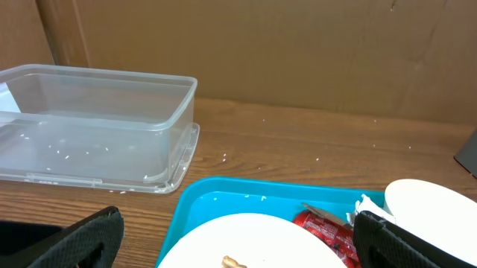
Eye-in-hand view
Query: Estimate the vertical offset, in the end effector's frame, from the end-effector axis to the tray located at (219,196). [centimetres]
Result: down 14.8
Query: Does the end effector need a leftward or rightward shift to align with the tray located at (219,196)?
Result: left
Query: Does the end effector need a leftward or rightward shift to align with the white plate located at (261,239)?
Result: right
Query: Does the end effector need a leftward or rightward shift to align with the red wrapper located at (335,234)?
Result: right
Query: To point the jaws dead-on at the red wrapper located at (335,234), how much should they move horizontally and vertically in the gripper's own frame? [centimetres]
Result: right 10.9; down 14.8
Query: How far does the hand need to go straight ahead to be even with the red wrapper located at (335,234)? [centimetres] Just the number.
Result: 12.3
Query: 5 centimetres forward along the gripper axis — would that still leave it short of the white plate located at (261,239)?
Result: Yes.
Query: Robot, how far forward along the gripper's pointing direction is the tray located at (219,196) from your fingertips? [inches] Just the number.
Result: 7.4
